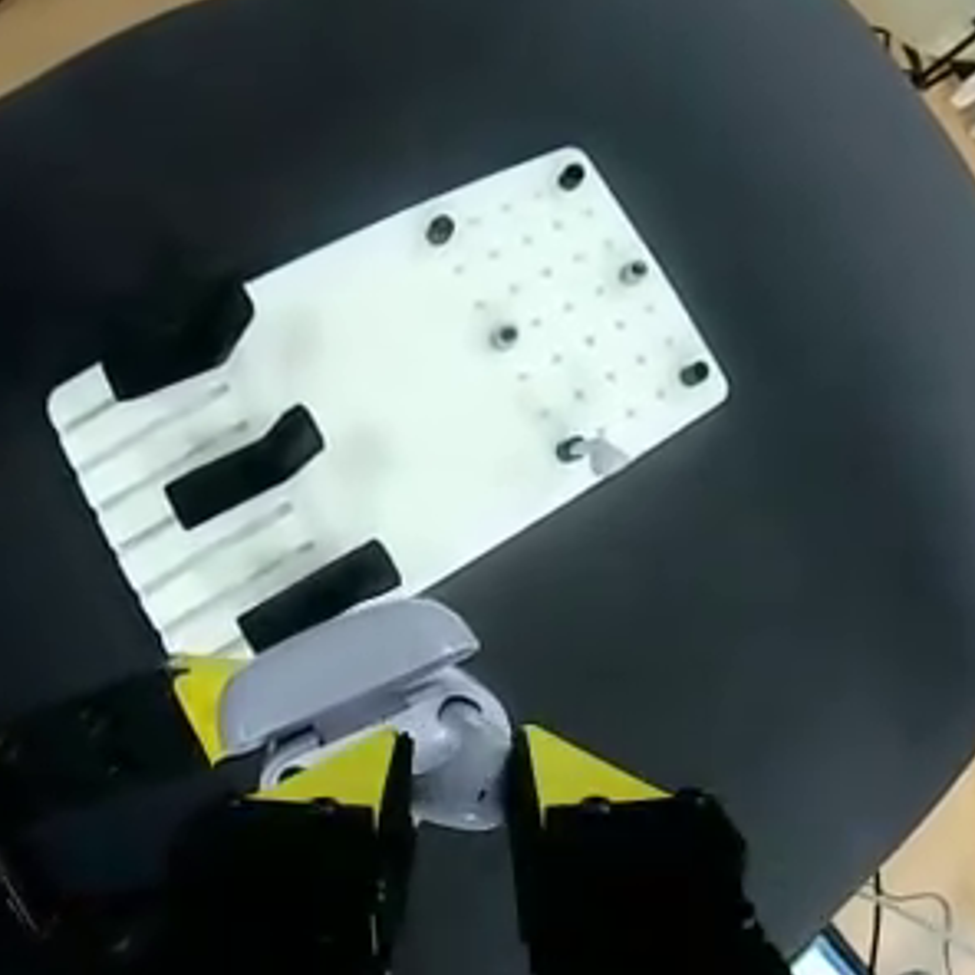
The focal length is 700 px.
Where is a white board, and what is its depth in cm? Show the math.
Position in the image: (446, 416)
Endpoints: (307, 253), (470, 562)
Apparent span = sqrt((470 - 307)**2 + (562 - 253)**2) = 349 px
Real span ~ 15.9 cm
Depth = focal length * real span / apparent span = 700 * 15.9 / 349 = 31.9 cm
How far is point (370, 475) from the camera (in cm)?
29.7
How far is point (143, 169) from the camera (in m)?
0.290
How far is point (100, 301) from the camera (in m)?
0.280
